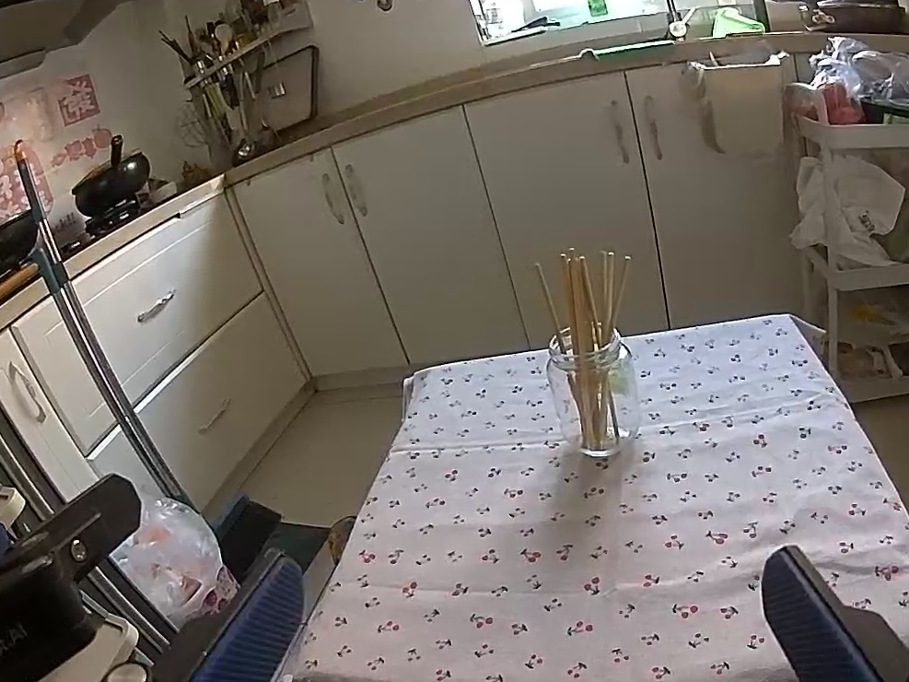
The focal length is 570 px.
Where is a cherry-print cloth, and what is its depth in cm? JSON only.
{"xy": [521, 595], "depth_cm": 44.1}
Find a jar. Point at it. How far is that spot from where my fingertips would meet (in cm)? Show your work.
Where the fingertips would meet: at (537, 557), depth ≈ 12.9 cm
Jar: at (593, 387), depth ≈ 52.6 cm
Forward = object depth - fingertip depth = 52.6 - 12.9 = 39.7 cm
Right of the fingertips ≈ 5.5 cm
Down from the fingertips ≈ -4.9 cm
Straight-line distance = √(forward² + right² + down²) = √(39.7² + 5.5² + (-4.9)²) = 40.4 cm
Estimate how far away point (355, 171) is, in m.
1.298
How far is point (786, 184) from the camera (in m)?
1.095
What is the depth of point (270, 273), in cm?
152.3
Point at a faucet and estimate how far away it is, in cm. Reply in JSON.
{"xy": [675, 21], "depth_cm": 126.9}
